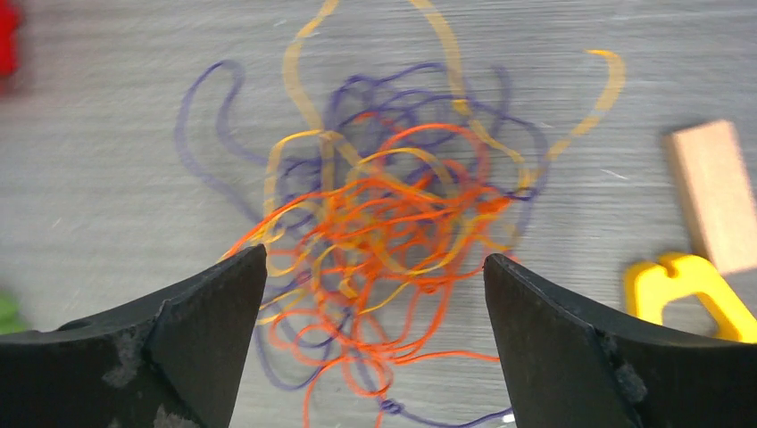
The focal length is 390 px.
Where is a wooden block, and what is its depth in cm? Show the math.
Position in the image: (705, 152)
Endpoints: (698, 127), (735, 271)
Size in the image = √((735 - 698)² + (271 - 127)²) = 149 px
Real size ≈ 7.5 cm
Distance = focal length · real size / size in the image = 390 · 7.5 / 149 = 19.6 cm
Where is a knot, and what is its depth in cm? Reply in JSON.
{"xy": [393, 407], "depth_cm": 23.2}
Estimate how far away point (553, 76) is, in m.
0.213
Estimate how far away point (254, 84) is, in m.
0.236
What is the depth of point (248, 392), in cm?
24.4
